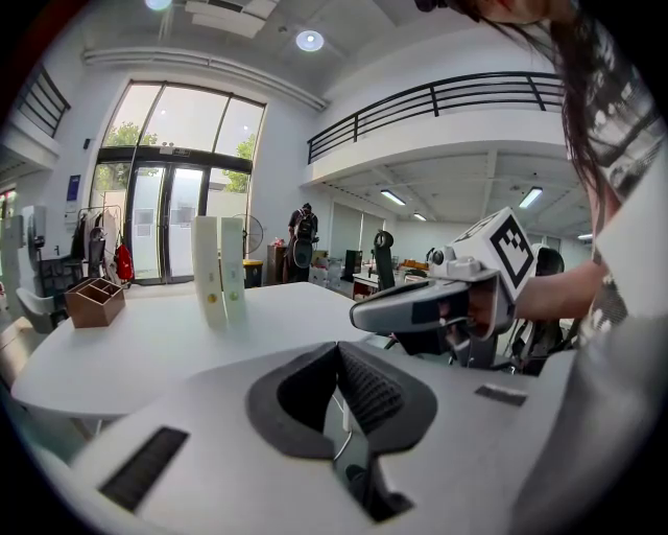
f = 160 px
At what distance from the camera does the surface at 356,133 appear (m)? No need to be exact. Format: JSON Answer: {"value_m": 2.5}
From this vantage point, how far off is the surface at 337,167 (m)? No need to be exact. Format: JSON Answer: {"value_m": 2.7}
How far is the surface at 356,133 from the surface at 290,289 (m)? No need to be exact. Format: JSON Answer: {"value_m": 3.2}
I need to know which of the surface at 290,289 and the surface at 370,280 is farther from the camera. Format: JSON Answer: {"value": "surface at 370,280"}
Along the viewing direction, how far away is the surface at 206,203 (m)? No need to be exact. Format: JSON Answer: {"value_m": 2.5}
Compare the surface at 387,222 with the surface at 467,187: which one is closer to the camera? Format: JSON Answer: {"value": "surface at 467,187"}
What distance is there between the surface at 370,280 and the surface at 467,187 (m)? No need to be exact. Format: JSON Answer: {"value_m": 3.1}
